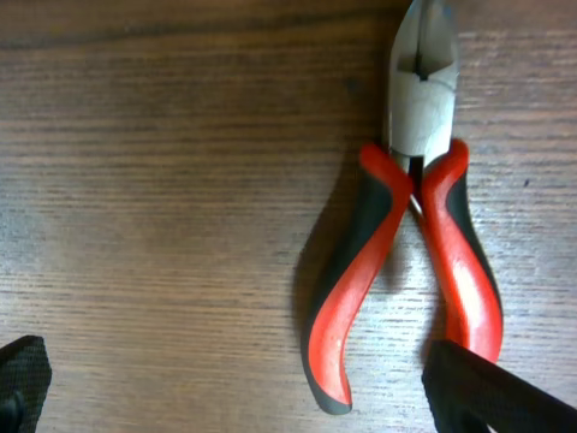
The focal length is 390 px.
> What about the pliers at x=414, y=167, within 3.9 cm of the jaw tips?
no
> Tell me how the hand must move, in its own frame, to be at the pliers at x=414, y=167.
right: 3.8 cm, up: 4.6 cm and forward: 0.8 cm
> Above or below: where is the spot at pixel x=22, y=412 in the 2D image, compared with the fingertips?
below
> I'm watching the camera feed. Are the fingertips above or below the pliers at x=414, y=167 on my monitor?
below
